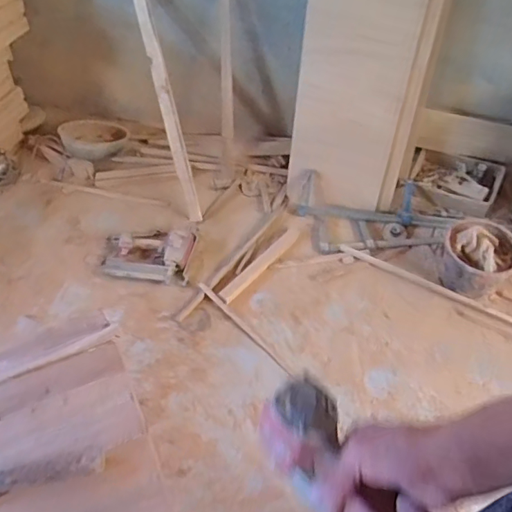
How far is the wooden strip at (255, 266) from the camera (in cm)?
165.8
